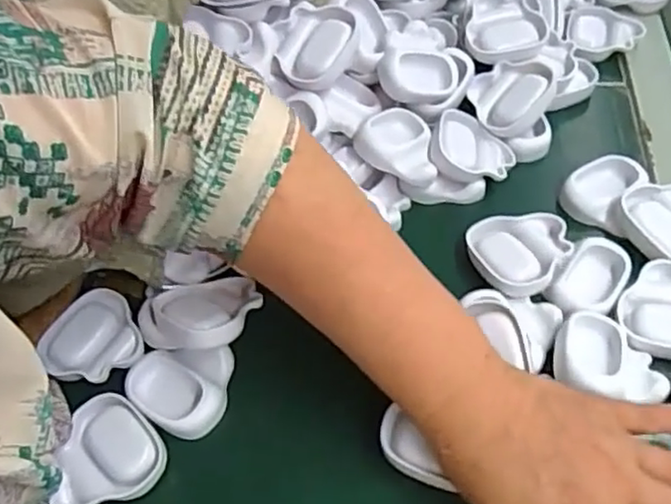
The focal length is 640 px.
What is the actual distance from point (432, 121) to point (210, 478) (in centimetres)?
29.7

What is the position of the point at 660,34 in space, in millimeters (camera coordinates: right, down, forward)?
(281, -188, 551)

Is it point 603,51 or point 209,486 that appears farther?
point 603,51

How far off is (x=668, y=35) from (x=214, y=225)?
18.02 inches

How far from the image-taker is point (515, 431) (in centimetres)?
30.4

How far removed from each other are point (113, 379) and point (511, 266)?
0.845ft

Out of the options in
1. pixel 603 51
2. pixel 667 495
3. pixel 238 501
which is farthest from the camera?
pixel 603 51

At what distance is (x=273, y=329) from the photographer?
0.398 metres

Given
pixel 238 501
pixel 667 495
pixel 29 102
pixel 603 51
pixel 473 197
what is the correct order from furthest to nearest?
pixel 603 51 > pixel 473 197 > pixel 238 501 > pixel 667 495 > pixel 29 102

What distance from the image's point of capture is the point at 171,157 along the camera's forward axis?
0.995 ft

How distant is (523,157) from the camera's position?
0.481 metres

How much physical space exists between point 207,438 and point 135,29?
229mm

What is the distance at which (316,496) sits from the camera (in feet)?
1.158

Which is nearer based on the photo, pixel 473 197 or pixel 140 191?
pixel 140 191

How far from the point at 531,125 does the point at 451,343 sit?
0.752 feet

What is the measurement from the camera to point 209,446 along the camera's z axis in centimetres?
37.5

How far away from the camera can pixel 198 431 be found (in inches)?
14.61

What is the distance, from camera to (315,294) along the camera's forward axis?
0.321 meters

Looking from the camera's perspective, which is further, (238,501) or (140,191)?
(238,501)

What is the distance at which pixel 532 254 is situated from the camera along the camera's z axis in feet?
1.355

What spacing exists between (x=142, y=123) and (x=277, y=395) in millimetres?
182

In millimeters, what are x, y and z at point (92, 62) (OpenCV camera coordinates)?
(-105, -82, 275)

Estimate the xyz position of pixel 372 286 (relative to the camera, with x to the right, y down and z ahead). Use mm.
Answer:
(18, 17, 309)
